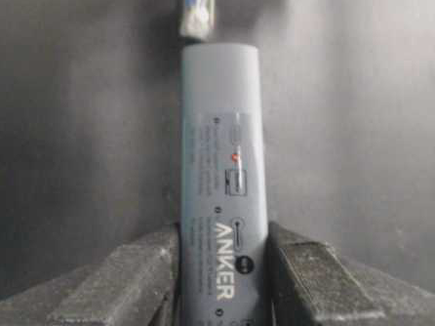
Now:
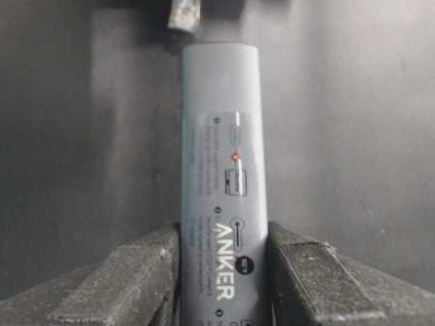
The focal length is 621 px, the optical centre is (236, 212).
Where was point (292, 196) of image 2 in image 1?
[312, 209]
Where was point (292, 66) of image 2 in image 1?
[313, 75]
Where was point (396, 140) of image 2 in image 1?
[422, 151]
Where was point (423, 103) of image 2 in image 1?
out of view
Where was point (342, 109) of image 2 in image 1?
[366, 119]
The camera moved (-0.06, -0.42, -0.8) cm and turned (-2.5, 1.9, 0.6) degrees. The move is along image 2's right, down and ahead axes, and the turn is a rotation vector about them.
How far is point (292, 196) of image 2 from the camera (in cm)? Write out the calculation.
In image 1: (312, 209)
Lens distortion: small
With the camera's turn undone = (312, 209) rotated by (2.5, -1.9, -0.6) degrees = (291, 181)
Shift in y = 181 − 196 = -15 px
Pixels from centre = 181 − 212 = -31 px
Depth = (focal length × move down − pixels from centre × move ahead) / shift = (621 × (-0.42) − (-31) × (-0.8)) / (-15) = (-260.82 − 24.8) / (-15) = -285.62 / (-15) = 19.0 cm
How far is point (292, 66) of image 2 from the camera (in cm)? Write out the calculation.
In image 1: (313, 75)
Lens distortion: small
With the camera's turn undone = (313, 75) rotated by (2.5, -1.9, -0.6) degrees = (291, 46)
Shift in y = 46 − 66 = -20 px
Pixels from centre = 46 − 212 = -166 px
Depth = (focal length × move down − pixels from centre × move ahead) / shift = (621 × (-0.42) − (-166) × (-0.8)) / (-20) = (-260.82 − 132.8) / (-20) = -393.62 / (-20) = 19.7 cm
